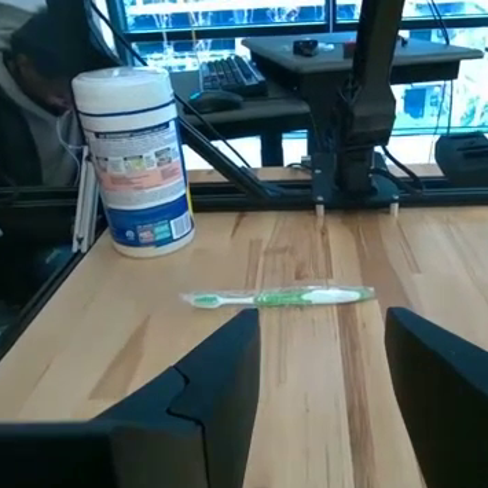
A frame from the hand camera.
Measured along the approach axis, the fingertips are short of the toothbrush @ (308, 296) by 0.324 m.
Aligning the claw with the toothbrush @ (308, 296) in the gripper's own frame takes 0.011 m to the right and 0.157 m down.
